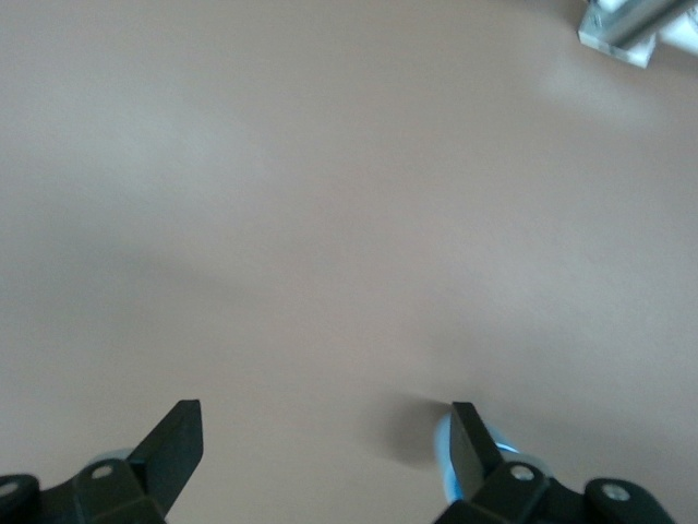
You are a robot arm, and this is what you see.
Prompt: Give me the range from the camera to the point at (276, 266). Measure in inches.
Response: The depth is 17.9 inches.

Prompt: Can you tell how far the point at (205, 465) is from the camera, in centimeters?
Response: Around 46.8 centimeters.

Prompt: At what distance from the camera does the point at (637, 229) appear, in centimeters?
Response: It's about 45.3 centimeters away.

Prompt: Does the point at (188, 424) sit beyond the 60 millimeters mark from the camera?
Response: yes

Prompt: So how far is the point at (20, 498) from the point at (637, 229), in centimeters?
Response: I get 53.2 centimeters.

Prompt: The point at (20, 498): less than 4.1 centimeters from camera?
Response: no

